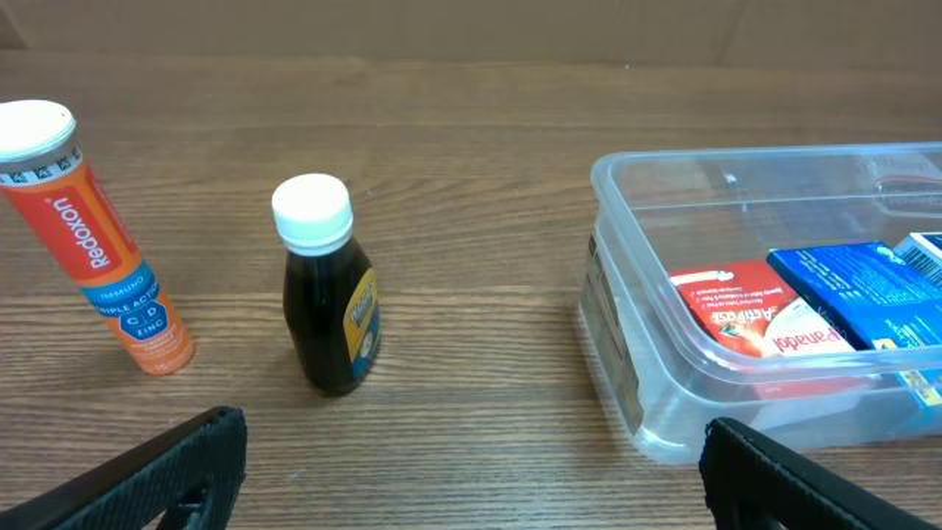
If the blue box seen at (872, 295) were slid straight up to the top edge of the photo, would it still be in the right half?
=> Yes.
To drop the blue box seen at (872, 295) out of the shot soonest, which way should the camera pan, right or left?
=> Left.
